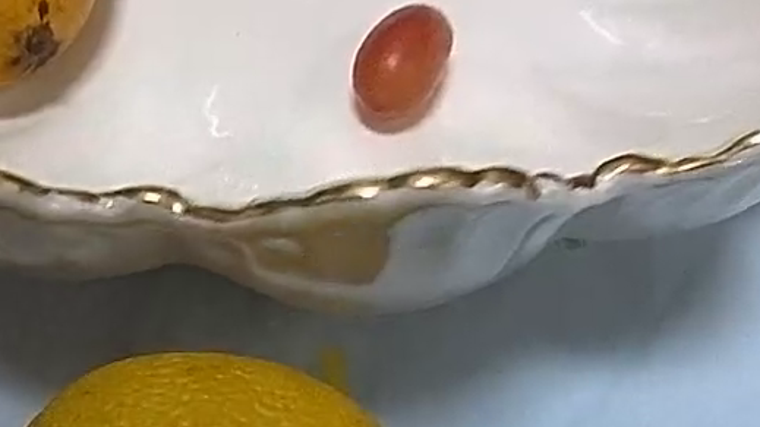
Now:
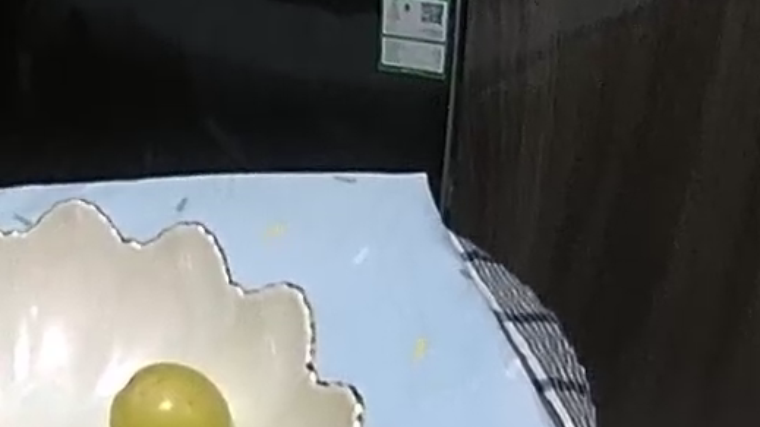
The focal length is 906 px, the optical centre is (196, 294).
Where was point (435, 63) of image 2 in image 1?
out of view
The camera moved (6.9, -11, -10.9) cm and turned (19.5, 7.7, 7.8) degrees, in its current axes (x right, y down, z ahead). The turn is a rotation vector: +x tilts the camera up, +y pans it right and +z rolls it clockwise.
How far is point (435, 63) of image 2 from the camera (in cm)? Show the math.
Match in image 1: out of view, so can't triangulate
Estimated depth ≈ 54.4 cm
